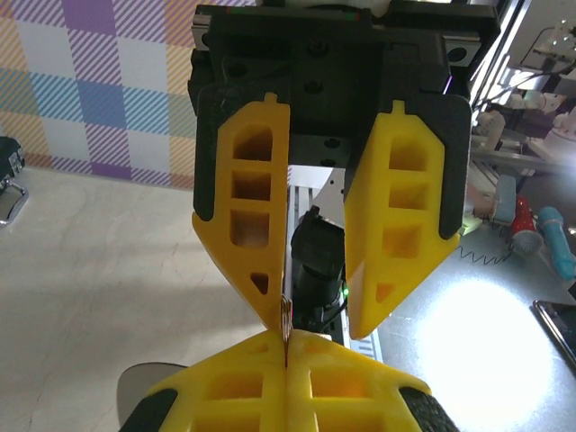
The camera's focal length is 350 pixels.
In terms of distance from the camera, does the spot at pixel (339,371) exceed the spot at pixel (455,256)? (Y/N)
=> N.
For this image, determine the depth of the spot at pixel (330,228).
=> 42.4cm.
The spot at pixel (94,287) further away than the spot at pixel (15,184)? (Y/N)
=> N.
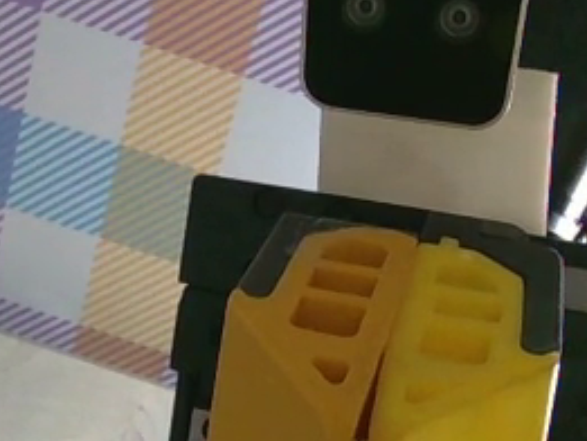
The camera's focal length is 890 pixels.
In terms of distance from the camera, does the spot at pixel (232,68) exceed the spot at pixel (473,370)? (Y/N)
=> Y.
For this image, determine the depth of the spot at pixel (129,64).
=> 75.0cm.
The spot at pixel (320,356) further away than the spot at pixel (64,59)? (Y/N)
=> N.
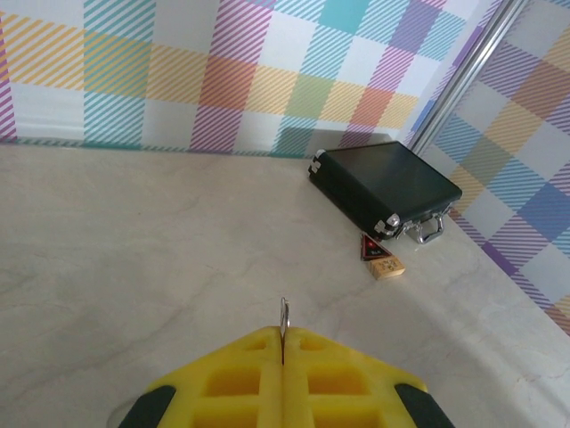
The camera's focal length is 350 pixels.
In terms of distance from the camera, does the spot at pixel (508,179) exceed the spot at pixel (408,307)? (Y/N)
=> Y.
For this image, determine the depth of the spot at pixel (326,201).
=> 66.7cm.
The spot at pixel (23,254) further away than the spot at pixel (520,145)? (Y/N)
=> N.
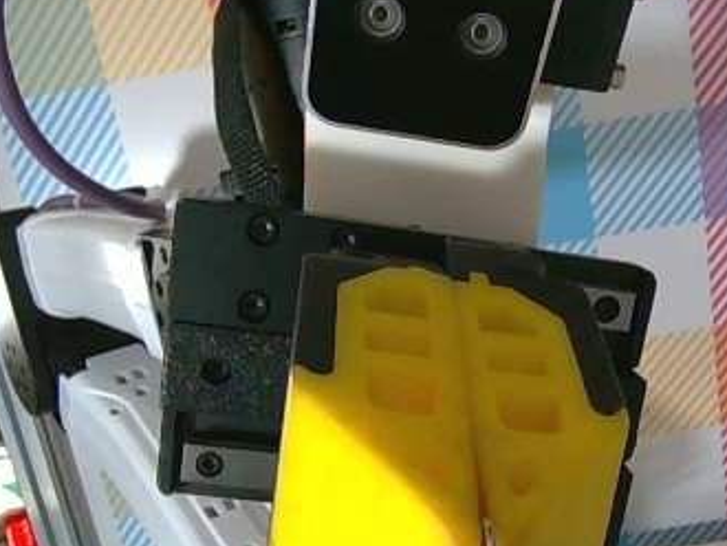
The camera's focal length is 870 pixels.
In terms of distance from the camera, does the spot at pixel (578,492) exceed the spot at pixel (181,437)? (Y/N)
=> N.
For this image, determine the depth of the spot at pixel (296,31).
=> 23.7cm.
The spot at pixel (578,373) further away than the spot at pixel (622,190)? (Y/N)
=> N.
